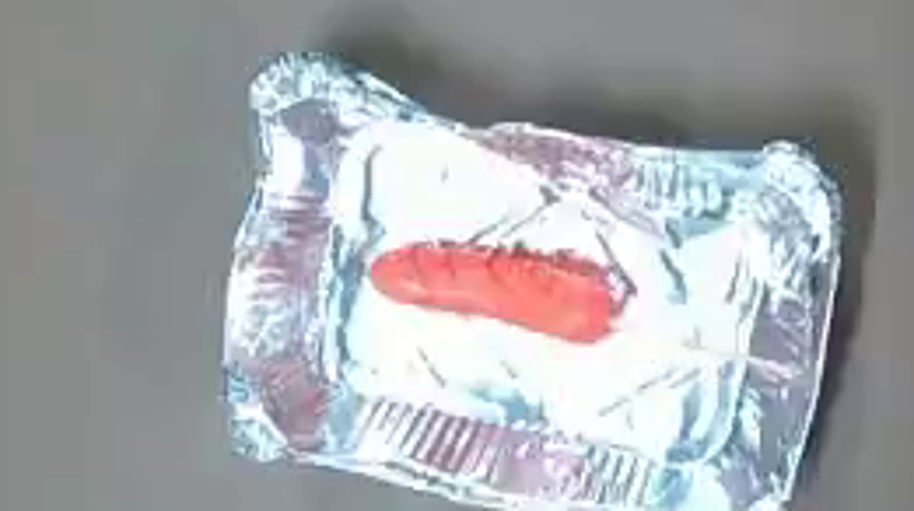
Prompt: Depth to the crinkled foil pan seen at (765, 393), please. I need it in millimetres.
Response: Roughly 526 millimetres.

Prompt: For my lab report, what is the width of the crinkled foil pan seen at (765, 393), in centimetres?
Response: Best guess: 14.6 centimetres.

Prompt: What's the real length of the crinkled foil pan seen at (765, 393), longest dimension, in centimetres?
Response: It's about 23.0 centimetres long.

